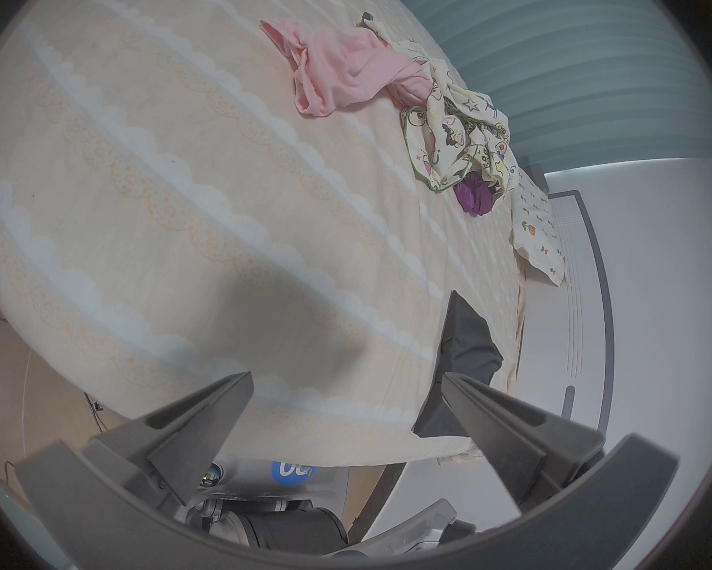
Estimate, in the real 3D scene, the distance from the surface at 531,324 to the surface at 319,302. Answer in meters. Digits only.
1.071

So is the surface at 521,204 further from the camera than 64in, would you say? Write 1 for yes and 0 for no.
0

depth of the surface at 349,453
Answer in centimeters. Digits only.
15.8

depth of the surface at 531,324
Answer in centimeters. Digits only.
78.1

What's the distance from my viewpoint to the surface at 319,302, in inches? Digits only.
5.6

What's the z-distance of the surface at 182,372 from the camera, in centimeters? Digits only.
8.2

